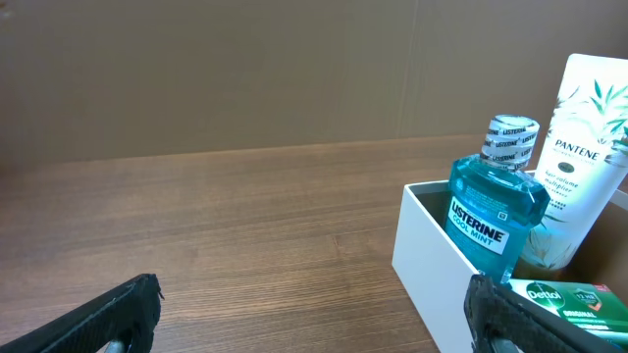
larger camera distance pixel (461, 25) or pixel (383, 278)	Pixel (461, 25).
